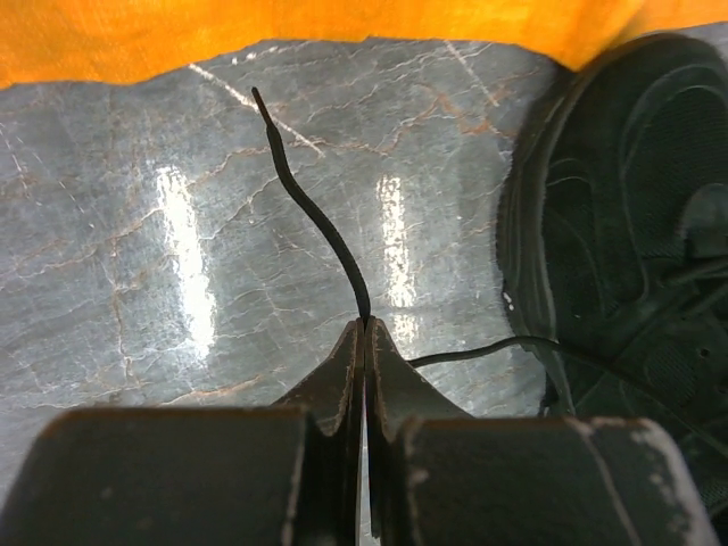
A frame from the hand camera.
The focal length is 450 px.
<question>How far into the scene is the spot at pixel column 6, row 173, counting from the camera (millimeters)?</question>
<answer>Roughly 177 mm.</answer>
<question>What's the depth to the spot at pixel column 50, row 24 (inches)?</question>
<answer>Approximately 5.8 in.</answer>
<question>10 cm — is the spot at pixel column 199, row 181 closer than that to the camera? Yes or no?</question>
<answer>no</answer>
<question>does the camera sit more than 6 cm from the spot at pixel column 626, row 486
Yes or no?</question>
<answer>no</answer>
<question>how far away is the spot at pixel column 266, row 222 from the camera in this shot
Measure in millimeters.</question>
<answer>I'd estimate 207 mm.</answer>
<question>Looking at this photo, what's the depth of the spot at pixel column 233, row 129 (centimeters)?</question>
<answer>Roughly 19.2 cm.</answer>
